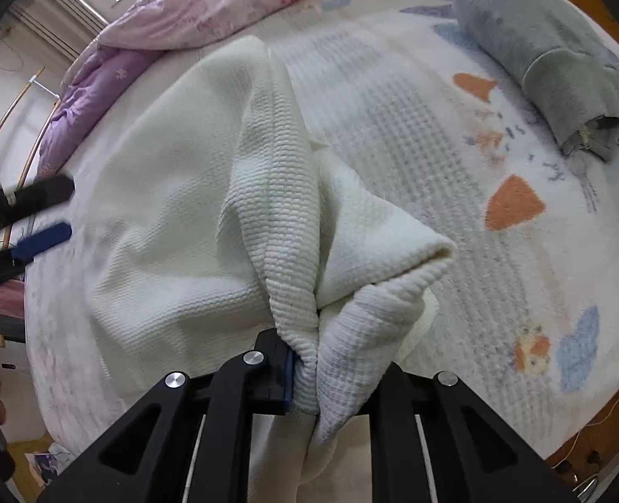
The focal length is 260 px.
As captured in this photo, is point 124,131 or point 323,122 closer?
point 323,122

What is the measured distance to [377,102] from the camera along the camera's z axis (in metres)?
0.221

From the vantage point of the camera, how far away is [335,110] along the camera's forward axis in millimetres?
233

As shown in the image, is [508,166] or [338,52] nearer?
[508,166]

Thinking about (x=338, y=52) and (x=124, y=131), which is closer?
(x=338, y=52)

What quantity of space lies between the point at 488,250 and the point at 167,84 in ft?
1.903

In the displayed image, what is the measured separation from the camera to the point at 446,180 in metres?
0.185

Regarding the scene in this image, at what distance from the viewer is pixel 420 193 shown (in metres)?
0.190

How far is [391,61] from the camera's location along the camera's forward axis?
229 millimetres

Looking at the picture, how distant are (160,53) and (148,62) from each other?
38 mm

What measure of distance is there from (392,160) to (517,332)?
0.179 m

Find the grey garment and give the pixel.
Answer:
[555, 60]

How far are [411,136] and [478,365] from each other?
7.95 inches

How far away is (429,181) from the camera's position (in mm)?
190

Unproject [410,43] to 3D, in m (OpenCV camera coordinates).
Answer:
(0.132, -0.269, 0.229)

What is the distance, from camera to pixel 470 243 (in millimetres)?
170

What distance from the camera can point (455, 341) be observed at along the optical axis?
15.8 cm

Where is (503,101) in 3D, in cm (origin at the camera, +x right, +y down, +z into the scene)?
(20.9, -16.0, 17.8)
